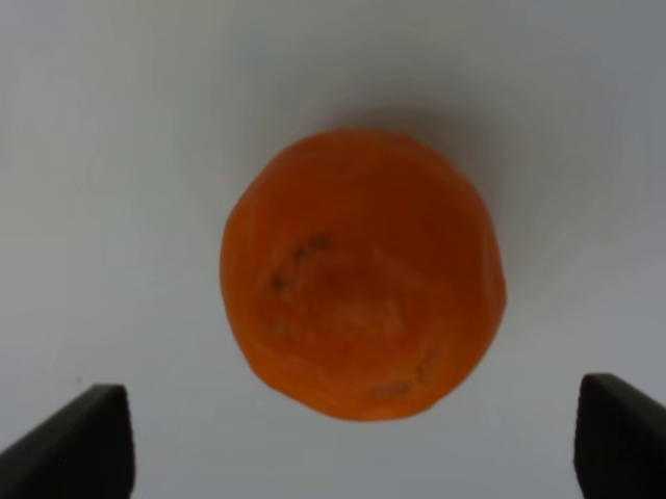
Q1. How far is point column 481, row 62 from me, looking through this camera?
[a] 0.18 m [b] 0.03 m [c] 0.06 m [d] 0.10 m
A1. a

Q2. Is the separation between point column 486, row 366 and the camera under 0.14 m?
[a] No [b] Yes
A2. a

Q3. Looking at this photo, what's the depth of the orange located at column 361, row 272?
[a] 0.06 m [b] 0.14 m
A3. b

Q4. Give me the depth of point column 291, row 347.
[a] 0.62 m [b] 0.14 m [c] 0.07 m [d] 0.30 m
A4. b

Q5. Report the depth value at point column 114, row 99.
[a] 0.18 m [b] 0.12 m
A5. a

